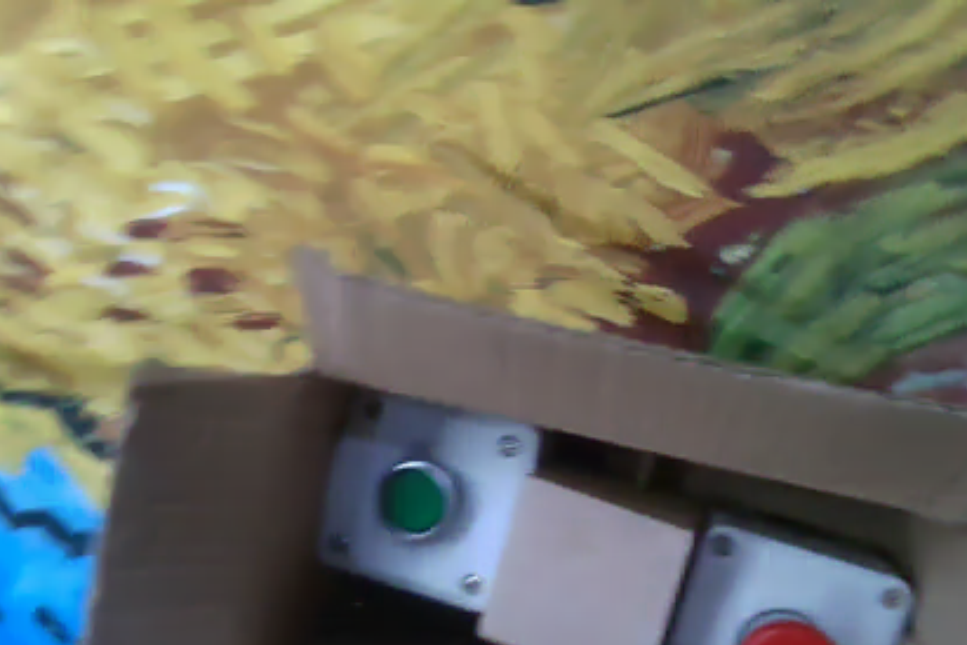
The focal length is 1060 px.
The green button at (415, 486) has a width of 23 millimeters.
